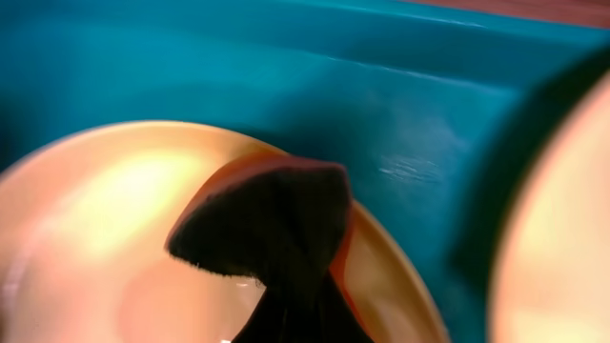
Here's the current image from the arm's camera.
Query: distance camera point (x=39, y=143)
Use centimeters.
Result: 12.9 centimeters
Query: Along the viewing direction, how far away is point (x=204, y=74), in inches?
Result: 4.7 inches
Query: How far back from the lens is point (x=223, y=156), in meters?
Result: 0.115 meters
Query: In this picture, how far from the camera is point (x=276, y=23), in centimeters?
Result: 11.0 centimeters
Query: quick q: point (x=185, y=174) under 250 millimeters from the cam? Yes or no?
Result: yes
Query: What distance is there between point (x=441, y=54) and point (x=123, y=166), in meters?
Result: 0.123 meters
